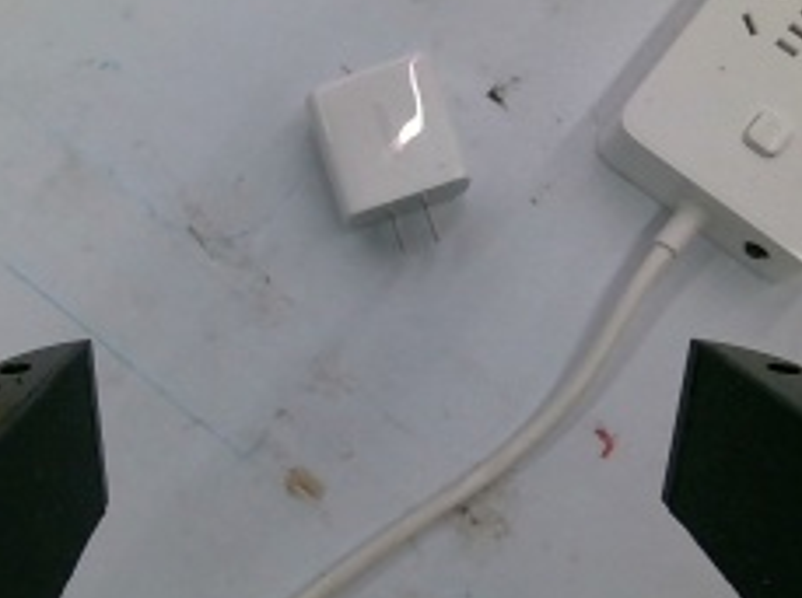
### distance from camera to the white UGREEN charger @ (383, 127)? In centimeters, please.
Roughly 26.2 cm.

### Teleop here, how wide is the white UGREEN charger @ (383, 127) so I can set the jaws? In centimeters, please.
Roughly 4.6 cm.

